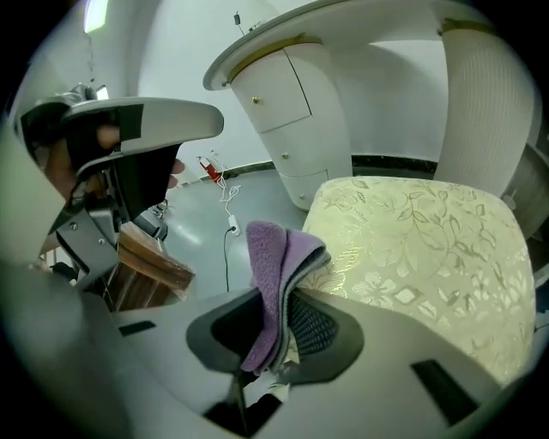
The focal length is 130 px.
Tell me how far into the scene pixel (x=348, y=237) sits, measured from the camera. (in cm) around 12.7 centimetres
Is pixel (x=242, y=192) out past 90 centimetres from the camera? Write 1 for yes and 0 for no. 1
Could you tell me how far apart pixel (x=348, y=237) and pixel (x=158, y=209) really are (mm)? around 4059 millimetres
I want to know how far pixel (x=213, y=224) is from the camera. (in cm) around 115.5 centimetres
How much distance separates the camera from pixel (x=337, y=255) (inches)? around 4.8 inches
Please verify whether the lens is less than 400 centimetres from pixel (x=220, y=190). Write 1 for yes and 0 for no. 1
